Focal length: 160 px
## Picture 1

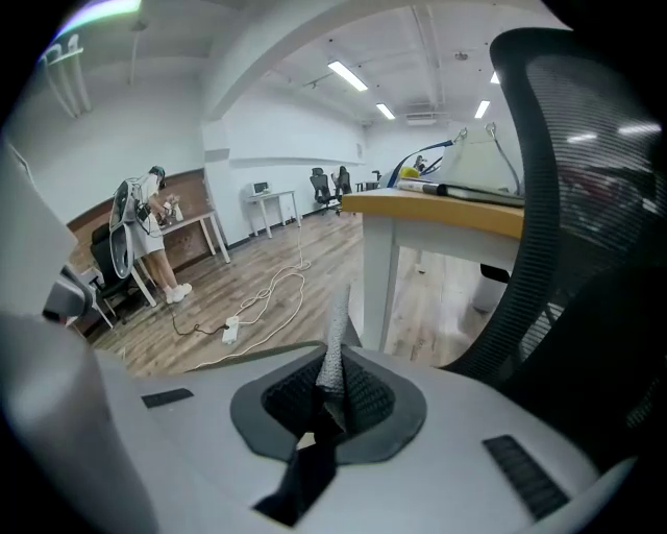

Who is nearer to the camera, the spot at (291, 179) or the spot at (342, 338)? the spot at (342, 338)
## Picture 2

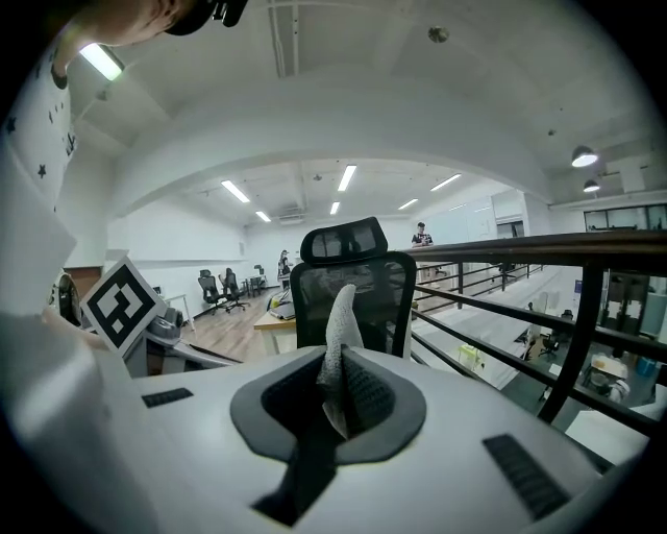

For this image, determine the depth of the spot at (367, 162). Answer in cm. 314 centimeters
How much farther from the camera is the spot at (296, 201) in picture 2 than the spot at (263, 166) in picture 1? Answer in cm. 198 centimeters
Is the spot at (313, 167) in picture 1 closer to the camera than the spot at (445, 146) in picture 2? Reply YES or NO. NO
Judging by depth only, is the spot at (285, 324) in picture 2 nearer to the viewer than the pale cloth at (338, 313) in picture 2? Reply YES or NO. NO
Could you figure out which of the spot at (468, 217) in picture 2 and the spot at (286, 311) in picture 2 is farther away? the spot at (468, 217) in picture 2
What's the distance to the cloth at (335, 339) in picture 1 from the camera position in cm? 10 centimeters
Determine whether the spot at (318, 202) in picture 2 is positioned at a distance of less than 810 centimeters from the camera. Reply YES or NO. YES
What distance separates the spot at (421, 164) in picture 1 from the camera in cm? 392 centimeters
